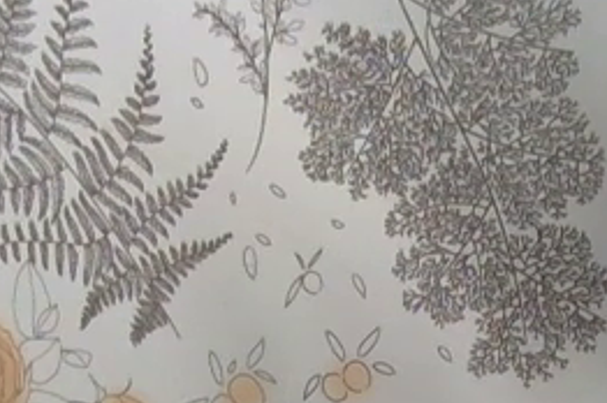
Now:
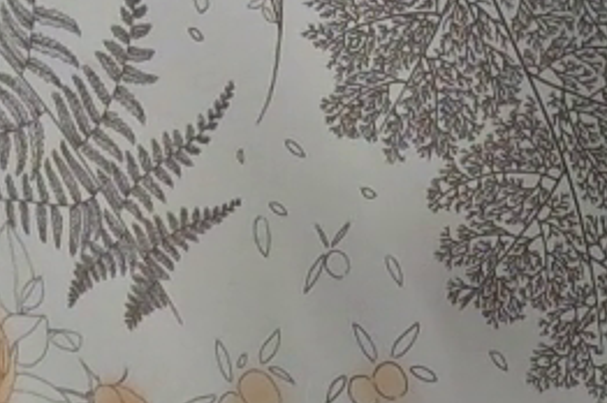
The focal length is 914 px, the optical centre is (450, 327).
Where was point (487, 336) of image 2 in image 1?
[435, 335]
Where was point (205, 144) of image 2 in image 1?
[202, 190]
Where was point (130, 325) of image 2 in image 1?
[135, 342]
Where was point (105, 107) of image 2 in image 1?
[118, 163]
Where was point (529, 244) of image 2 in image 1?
[466, 259]
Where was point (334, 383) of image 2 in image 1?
[310, 381]
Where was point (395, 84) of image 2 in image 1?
[358, 139]
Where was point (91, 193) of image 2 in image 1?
[104, 233]
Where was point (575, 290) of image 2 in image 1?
[503, 294]
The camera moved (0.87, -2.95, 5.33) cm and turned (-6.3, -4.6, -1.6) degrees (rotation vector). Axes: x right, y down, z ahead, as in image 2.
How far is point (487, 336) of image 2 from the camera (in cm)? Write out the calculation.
Match in image 1: (435, 335)
Lens distortion: small
With the camera's turn undone = (435, 335) rotated by (6.3, 4.6, 1.6) degrees = (510, 235)
Disparity in y = 235 - 336 = -101 px
Pixels from centre = 235 - 327 = -92 px
Depth = (focal length * move down - pixels from centre * move ahead) / disparity = (914 * (-2.95) - (-92) * 5.33) / (-101) = (-2696.3 - (-490.36)) / (-101) = -2205.94 / (-101) = 21.8 cm
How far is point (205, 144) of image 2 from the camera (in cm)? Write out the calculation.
Match in image 1: (202, 190)
Lens distortion: small
With the camera's turn undone = (202, 190) rotated by (6.3, 4.6, 1.6) degrees = (280, 83)
Disparity in x = 280 - 205 = 75 px
Pixels from centre = 280 - 450 = -170 px
Depth = (focal length * move right - pixels from centre * move ahead) / disparity = (914 * 0.87 - (-170) * 5.33) / 75 = (795.18 - (-906.1)) / 75 = 1701.28 / 75 = 22.7 cm
